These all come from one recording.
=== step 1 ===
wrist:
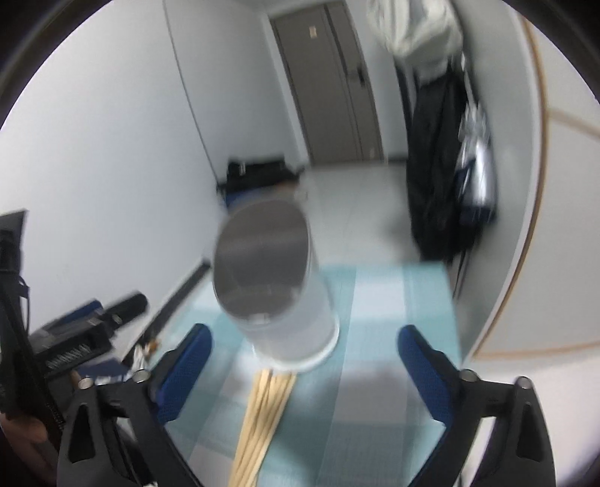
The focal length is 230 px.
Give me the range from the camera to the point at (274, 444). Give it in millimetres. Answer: 180 millimeters.
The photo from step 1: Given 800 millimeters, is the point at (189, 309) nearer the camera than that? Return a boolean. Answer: True
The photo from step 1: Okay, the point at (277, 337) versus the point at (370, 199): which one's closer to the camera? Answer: The point at (277, 337).
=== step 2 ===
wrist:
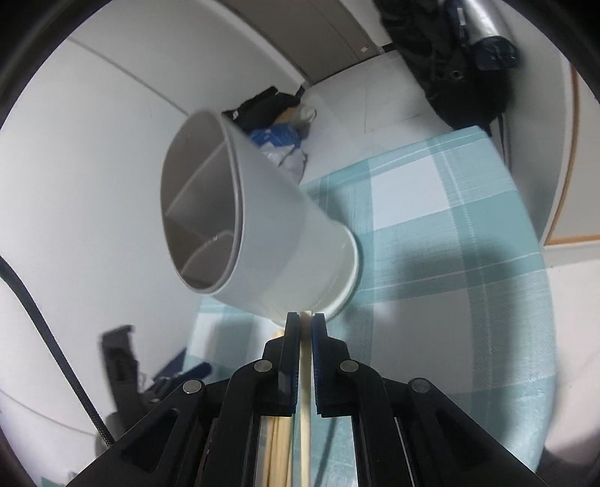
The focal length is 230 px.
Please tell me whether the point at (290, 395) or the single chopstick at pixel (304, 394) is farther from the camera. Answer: The single chopstick at pixel (304, 394).
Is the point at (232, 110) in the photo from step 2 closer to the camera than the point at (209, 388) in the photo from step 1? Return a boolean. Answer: False
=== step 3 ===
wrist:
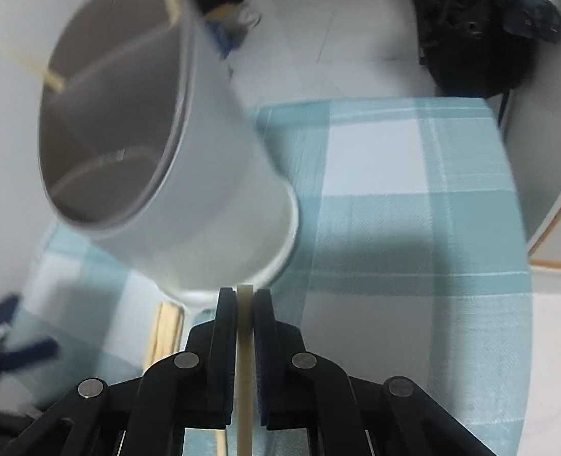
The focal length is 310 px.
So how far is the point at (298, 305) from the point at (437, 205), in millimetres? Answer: 111 millimeters.
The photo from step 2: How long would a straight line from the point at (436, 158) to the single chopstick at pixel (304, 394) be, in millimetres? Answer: 232 millimeters.
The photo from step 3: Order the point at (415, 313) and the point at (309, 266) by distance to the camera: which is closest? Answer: The point at (415, 313).
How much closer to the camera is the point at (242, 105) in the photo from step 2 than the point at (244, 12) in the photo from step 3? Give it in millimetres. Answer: 278 millimeters.
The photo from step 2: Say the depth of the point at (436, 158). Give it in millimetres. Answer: 190 millimeters.
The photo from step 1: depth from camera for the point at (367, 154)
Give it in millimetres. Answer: 2309 millimeters.
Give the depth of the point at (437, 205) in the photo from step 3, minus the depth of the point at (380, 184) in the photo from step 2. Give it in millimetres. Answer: -36 millimeters.
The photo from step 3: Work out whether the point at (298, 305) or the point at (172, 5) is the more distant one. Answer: The point at (298, 305).
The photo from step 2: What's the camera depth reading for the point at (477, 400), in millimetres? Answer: 92 millimeters.
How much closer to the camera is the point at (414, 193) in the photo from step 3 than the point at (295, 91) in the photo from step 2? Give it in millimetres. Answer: 1715 millimeters.
